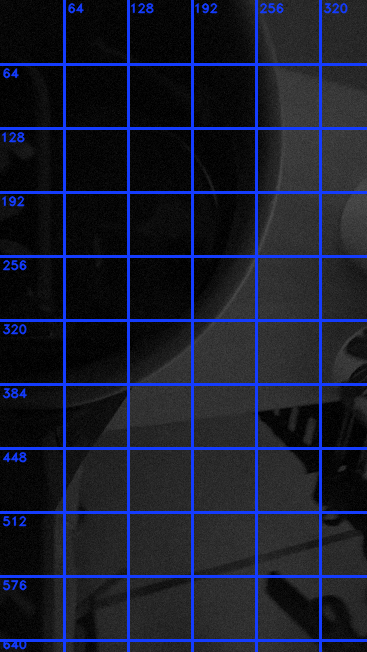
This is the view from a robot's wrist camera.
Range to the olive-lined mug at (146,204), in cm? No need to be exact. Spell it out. fourteen centimetres
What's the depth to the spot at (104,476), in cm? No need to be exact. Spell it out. one hundred forty-four centimetres
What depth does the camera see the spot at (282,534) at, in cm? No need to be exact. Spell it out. two hundred two centimetres
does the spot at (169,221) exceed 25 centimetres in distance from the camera no
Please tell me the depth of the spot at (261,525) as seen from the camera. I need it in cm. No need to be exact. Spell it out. one hundred ninety-three centimetres
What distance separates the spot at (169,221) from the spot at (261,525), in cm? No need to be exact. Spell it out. two hundred twenty-one centimetres
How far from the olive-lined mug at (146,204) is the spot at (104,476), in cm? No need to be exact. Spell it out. one hundred fifty-one centimetres
